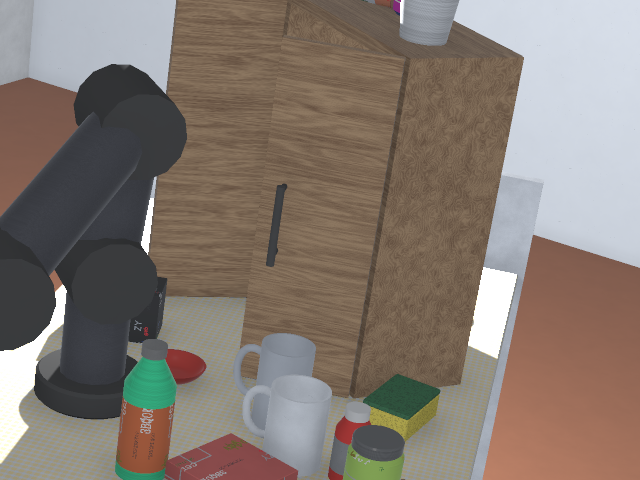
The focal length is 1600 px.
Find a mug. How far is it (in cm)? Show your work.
Position in the image: (293, 420)
Edges: (277, 458), (291, 375)
Span in pixels = sqrt((291 - 277)**2 + (458 - 375)**2) = 84 px
Physical span ~ 10.5 cm
Distance = focal length * physical span / span in pixels = 1600 * 10.5 / 84 = 200.0 cm
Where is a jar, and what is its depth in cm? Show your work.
Position in the image: (375, 454)
Edges: (347, 452), (402, 452)
Span in pixels = 402 - 347 = 55 px
Physical span ~ 6.2 cm
Distance = focal length * physical span / span in pixels = 1600 * 6.2 / 55 = 180.4 cm
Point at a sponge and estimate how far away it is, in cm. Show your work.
Position in the image: (403, 405)
Edges: (385, 383), (422, 426)
Span in pixels = sqrt((422 - 385)**2 + (426 - 383)**2) = 57 px
Physical span ~ 7.6 cm
Distance = focal length * physical span / span in pixels = 1600 * 7.6 / 57 = 213.3 cm
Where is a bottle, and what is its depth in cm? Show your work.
Position in the image: (146, 416)
Edges: (121, 407), (173, 413)
Span in pixels = sqrt((173 - 121)**2 + (413 - 407)**2) = 52 px
Physical span ~ 6.0 cm
Distance = focal length * physical span / span in pixels = 1600 * 6.0 / 52 = 184.6 cm
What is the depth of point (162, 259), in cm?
235.4
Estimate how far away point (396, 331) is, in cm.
215.5
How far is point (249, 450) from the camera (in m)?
1.944
